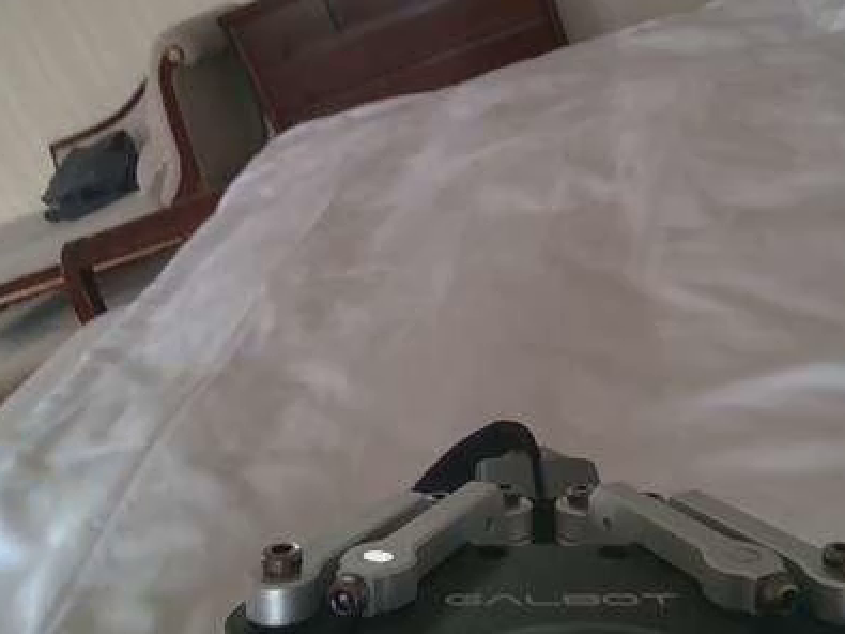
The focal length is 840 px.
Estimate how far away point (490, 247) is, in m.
0.79
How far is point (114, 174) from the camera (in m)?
3.24
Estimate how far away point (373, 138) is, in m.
1.36
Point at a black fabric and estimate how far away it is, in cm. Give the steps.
Location: (95, 176)
Edges: (43, 200), (135, 154)
Apparent size = √((135 - 43)² + (200 - 154)²) = 103 px
Real size ≈ 40.6 cm
Distance from the camera = focal length × real size / apparent size = 840 × 40.6 / 103 = 331.1 cm
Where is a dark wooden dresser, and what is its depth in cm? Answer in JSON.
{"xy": [446, 5], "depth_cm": 293.9}
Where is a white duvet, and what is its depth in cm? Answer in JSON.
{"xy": [816, 251], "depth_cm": 58.5}
